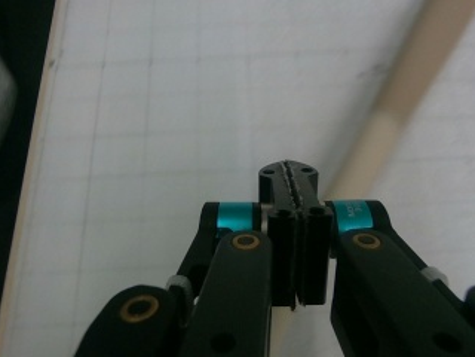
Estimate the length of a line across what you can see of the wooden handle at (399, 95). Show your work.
Physical size: about 1.8 cm
Edges: (383, 86), (418, 106)
Apparent size = sqrt((418 - 383)^2 + (106 - 86)^2) = 40 px
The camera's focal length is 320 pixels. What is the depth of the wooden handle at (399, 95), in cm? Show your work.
Depth = focal length * physical size / apparent size = 320 * 1.8 / 40 = 14.4 cm
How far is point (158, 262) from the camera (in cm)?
12.9
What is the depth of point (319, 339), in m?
0.12
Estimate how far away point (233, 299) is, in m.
0.05
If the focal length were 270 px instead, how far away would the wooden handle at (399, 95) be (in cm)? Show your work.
Depth = focal length * physical size / apparent size = 270 * 1.8 / 40 = 12.2 cm
